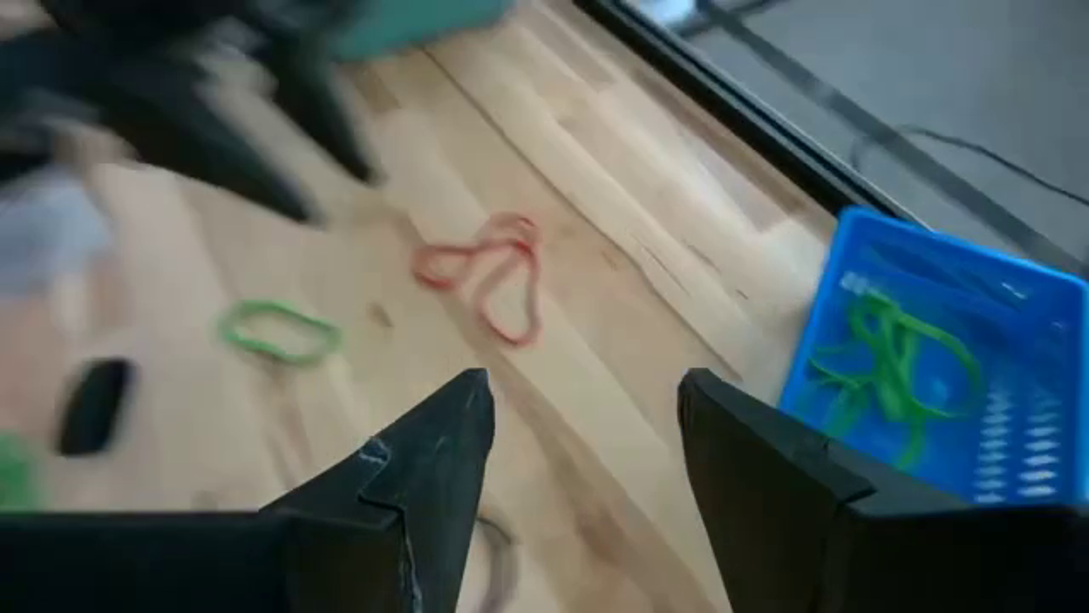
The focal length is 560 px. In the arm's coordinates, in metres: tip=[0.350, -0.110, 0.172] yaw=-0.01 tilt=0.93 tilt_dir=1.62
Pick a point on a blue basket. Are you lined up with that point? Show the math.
Blue basket: pixel (999, 457)
Going straight down, the gripper lands at: (593, 547)
Gap right in the picture ≈ 0.191 m
Gap up in the picture ≈ 0.035 m
Picture right, in the arm's axes = (cos(yaw), sin(yaw)) = (cos(-0.01), sin(-0.01)) = (1.000, -0.010)
Picture up, in the arm's axes = (-sin(yaw), cos(yaw)) = (0.010, 1.000)
Move = gap right · picture right + gap up · picture up = 0.191 · (1.000, -0.010) + 0.035 · (0.010, 1.000) = (0.191, 0.033) m
Goal = tip + move = (0.350, -0.110) + (0.191, 0.033) = (0.541, -0.077) m
Distance to move = √(0.191² + 0.033²) = 0.194 m
Lined up (within 0.02 m)? 0.194 ≥ 0.02, so no
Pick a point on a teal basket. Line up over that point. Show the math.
Teal basket: pixel (399, 24)
Going straight down, the gripper lands at: (593, 547)
Gap right in the picture ≈ -0.139 m
Gap up in the picture ≈ 0.384 m
Picture right, in the arm's axes = (cos(yaw), sin(yaw)) = (cos(-0.01), sin(-0.01)) = (1.000, -0.010)
Picture up, in the arm's axes = (-sin(yaw), cos(yaw)) = (0.010, 1.000)
Move = gap right · picture right + gap up · picture up = -0.139 · (1.000, -0.010) + 0.384 · (0.010, 1.000) = (-0.135, 0.385) m
Goal = tip + move = (0.350, -0.110) + (-0.135, 0.385) = (0.215, 0.275) m
Distance to move = √((-0.135)² + 0.385²) = 0.408 m
Lined up already (within 0.02 m)? 0.408 ≥ 0.02, so no
